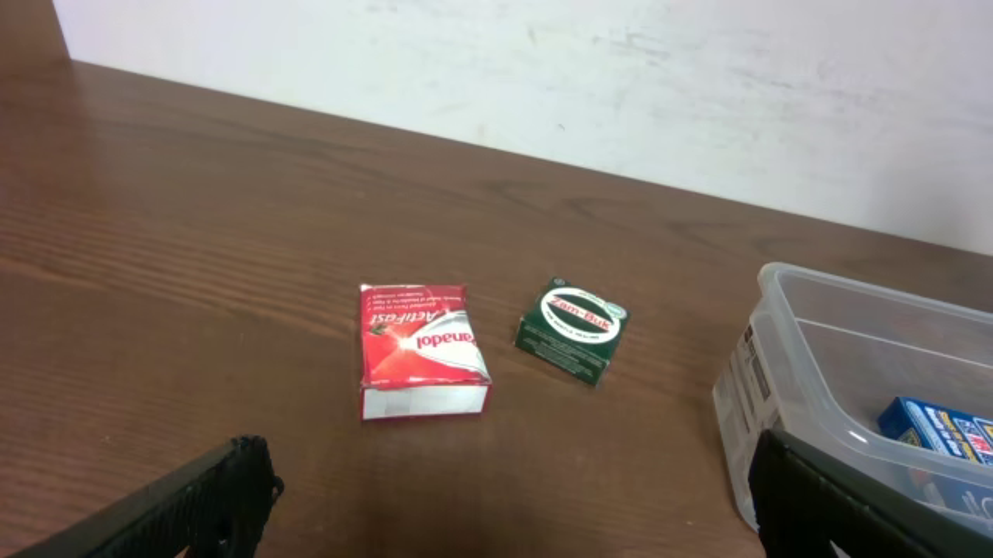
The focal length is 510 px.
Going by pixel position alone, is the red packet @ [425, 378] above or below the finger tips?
Above.
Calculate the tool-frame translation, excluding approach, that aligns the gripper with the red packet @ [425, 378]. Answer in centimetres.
Left: 4 centimetres / down: 9 centimetres.
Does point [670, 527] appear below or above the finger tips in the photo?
Below.
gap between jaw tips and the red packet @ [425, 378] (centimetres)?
Roughly 18 centimetres.
